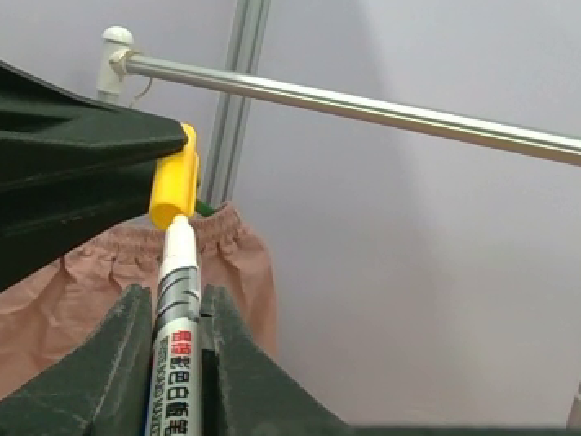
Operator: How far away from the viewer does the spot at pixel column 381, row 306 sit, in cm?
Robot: 81.4
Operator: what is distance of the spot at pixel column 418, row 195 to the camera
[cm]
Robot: 79.1
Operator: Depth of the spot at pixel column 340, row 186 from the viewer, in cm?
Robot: 84.9
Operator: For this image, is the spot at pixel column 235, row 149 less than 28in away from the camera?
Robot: nope
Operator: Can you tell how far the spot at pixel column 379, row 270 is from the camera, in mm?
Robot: 817
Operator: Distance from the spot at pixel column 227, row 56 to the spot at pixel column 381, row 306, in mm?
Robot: 359
